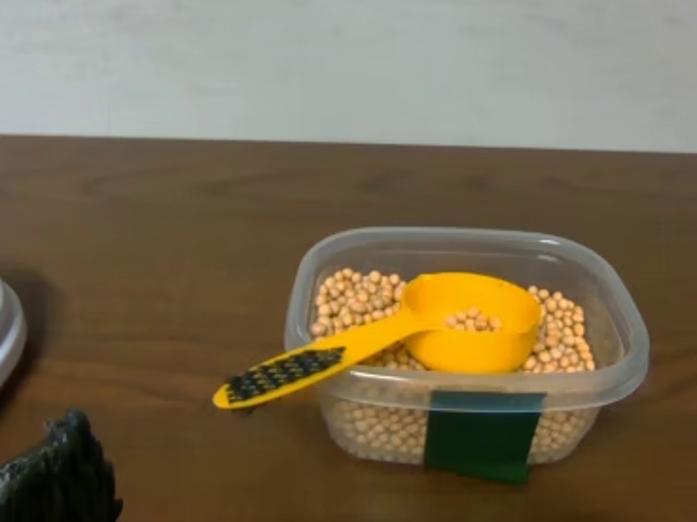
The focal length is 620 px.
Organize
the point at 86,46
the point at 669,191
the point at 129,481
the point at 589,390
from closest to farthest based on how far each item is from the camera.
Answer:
the point at 589,390 → the point at 129,481 → the point at 669,191 → the point at 86,46

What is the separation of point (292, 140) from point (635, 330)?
42.4 cm

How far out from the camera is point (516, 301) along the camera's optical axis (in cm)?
29.8

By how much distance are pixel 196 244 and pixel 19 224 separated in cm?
14.0

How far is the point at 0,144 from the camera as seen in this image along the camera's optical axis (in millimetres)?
605

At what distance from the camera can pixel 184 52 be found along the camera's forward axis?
57.3 centimetres

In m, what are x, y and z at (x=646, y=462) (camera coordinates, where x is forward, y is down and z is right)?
(0.294, 0.099, 0.146)

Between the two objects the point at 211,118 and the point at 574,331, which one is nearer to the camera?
the point at 574,331

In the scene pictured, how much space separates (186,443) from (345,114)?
38.1 cm

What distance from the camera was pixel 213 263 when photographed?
437 millimetres

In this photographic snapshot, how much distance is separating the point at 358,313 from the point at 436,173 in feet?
0.962

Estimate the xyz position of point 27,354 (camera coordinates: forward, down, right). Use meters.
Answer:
(0.359, 0.053, -0.180)

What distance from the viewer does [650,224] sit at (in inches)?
19.16

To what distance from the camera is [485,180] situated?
1.809 feet

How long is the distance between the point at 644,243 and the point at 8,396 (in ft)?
1.426

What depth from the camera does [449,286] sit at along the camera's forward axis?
311 mm

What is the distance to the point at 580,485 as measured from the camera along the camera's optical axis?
28.5 cm

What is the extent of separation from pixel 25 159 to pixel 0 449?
1.156 feet

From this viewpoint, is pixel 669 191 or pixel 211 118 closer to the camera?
pixel 669 191

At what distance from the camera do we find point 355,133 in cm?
61.0

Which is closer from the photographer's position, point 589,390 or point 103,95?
point 589,390

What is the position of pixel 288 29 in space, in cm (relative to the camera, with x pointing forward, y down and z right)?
(55.8, -21.2, -5.4)

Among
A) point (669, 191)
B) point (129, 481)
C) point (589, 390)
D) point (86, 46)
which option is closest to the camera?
point (589, 390)
